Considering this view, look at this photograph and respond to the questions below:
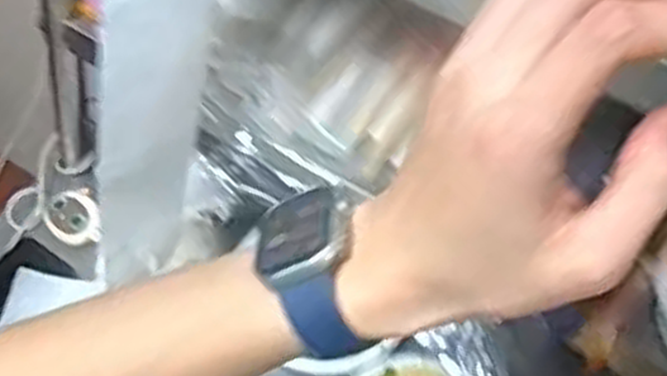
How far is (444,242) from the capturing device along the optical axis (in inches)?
12.84

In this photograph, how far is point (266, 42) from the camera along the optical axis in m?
0.787

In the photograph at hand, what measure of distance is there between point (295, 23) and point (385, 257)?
1.576 ft

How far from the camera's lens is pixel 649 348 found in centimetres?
69.5

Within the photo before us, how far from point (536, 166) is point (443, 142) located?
1.30 inches

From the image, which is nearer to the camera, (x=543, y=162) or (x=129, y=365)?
(x=543, y=162)

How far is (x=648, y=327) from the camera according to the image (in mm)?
697

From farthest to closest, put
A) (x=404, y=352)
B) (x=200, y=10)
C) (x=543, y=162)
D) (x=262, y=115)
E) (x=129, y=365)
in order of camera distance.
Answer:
1. (x=404, y=352)
2. (x=262, y=115)
3. (x=200, y=10)
4. (x=129, y=365)
5. (x=543, y=162)

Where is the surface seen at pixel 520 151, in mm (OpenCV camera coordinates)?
(55, -11, 289)

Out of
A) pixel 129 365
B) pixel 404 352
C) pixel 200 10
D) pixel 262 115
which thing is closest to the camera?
pixel 129 365

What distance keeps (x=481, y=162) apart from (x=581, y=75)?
0.131ft

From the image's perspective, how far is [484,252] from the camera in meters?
0.317

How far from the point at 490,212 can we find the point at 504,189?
1.1 cm

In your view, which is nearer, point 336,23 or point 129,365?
point 129,365

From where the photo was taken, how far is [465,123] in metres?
0.303

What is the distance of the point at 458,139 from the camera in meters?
0.305

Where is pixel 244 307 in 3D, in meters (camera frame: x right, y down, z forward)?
(-0.034, 0.045, 0.361)

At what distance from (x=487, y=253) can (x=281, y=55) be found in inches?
19.25

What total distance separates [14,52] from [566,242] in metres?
1.903

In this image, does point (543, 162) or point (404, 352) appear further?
point (404, 352)

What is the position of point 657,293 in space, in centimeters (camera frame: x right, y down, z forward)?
(22.0, 7.1, 69.2)

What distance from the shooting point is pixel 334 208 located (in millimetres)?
361

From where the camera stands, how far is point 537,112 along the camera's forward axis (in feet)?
0.932
